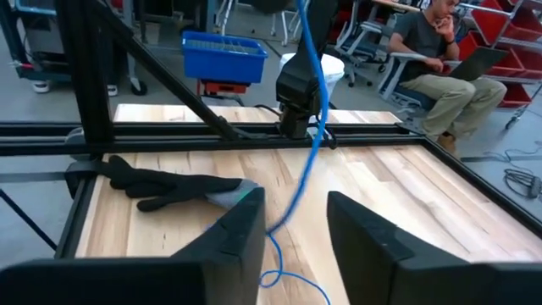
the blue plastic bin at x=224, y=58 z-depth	1789 mm
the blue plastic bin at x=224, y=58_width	524 mm
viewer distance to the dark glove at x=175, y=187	389 mm
